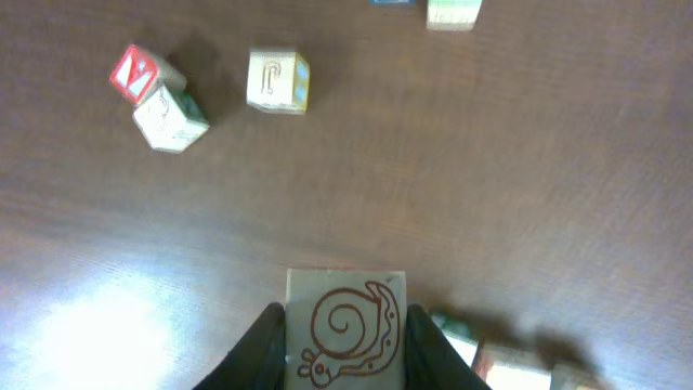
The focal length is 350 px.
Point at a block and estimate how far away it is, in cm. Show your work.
Pixel: (143, 70)
Endpoints: (130, 100), (163, 59)
Apparent size = √((163 − 130)² + (100 − 59)²) = 53 px
Actual size ≈ 3.8 cm
Distance from the camera = focal length × actual size / apparent size = 350 × 3.8 / 53 = 25.1 cm
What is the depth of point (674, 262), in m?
0.209
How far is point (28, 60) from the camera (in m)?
0.307
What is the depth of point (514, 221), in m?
0.226
